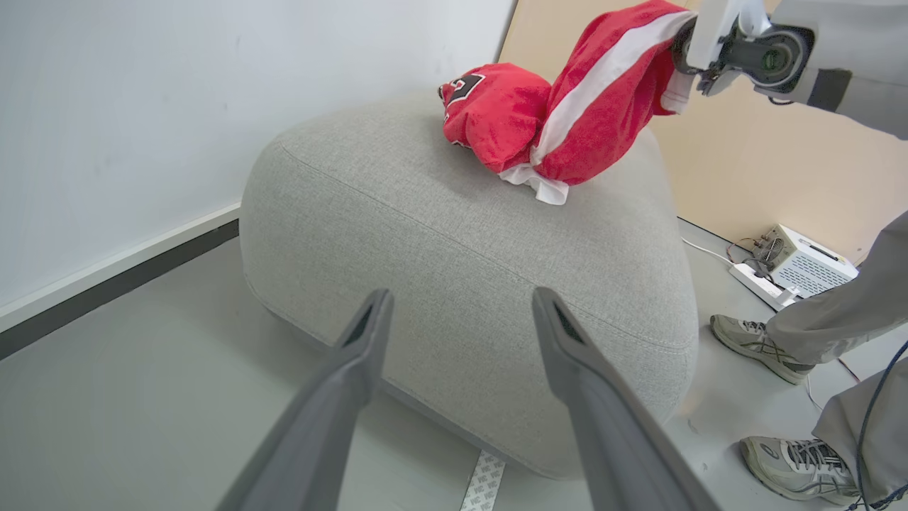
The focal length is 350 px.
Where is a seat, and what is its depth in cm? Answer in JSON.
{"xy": [461, 234], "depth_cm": 34.6}
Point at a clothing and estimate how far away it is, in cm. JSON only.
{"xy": [603, 100], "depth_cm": 31.5}
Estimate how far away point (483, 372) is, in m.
0.36
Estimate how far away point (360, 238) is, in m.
0.36
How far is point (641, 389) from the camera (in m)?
0.33
